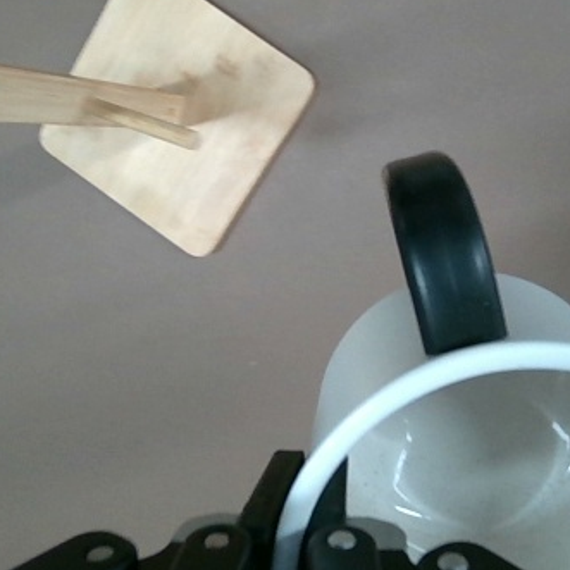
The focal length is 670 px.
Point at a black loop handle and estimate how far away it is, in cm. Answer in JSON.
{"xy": [436, 223], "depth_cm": 11.4}
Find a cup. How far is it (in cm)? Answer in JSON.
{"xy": [495, 424], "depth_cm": 19.3}
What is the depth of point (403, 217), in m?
0.115
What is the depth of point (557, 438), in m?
0.190
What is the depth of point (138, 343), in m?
0.534
